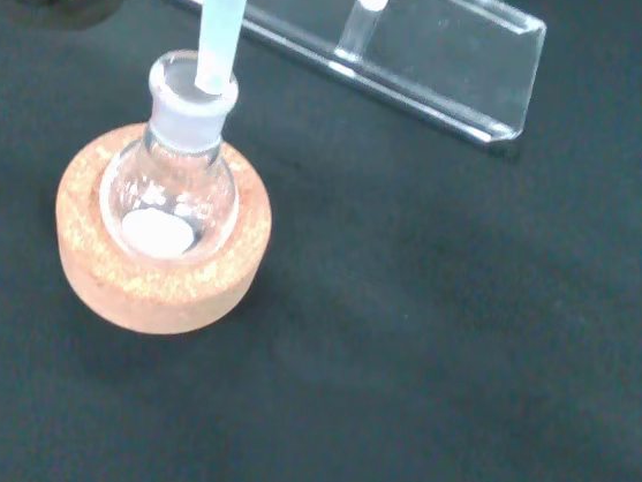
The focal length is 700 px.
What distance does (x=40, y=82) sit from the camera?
30.9 cm

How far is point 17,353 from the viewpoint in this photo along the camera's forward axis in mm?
251

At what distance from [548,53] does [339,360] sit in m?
0.243

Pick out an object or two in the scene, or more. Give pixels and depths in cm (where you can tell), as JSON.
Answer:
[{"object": "funnel stem", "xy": [219, 38], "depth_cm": 20.4}, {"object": "cork ring", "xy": [164, 273]}]

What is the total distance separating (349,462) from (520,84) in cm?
23.7

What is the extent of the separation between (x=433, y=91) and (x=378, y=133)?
0.046m

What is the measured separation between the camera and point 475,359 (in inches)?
12.02

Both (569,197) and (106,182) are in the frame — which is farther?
(569,197)

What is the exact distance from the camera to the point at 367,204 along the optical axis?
0.329 metres

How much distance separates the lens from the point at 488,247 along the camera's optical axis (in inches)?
13.29

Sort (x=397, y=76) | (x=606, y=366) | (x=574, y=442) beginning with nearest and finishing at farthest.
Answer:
(x=574, y=442), (x=606, y=366), (x=397, y=76)

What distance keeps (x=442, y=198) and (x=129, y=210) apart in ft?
0.516

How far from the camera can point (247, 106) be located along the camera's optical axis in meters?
0.337

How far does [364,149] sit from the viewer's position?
1.131 ft

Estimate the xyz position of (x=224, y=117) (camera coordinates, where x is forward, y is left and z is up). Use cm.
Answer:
(22.8, 3.1, 4.0)

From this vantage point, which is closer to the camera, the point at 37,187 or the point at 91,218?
the point at 91,218

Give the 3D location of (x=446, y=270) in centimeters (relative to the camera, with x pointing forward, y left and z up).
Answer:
(32.4, -5.8, -1.4)

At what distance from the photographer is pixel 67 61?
0.319 metres
